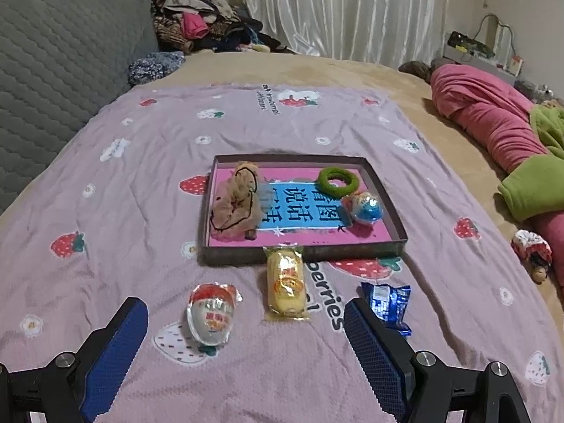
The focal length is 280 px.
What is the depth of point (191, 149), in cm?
58.9
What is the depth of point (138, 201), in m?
0.476
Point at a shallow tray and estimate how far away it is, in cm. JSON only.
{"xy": [302, 206], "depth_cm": 46.7}
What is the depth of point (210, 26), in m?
1.527
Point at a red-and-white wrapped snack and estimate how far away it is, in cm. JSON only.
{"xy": [211, 312], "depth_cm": 28.0}
